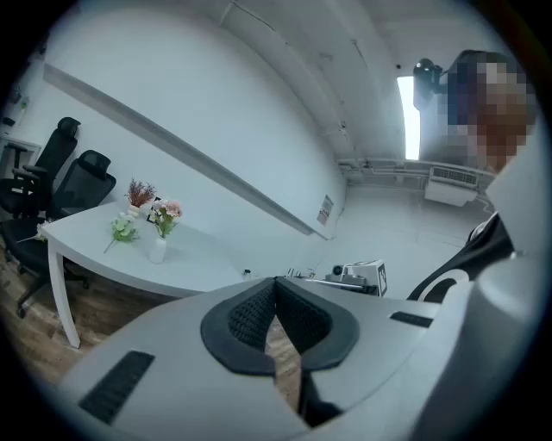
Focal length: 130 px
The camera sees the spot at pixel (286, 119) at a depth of 1.53 m.
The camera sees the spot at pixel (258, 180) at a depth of 1.46 m.
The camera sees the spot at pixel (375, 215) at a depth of 2.35 m.
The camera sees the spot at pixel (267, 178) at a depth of 1.54 m.
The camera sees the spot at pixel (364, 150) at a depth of 2.01 m.
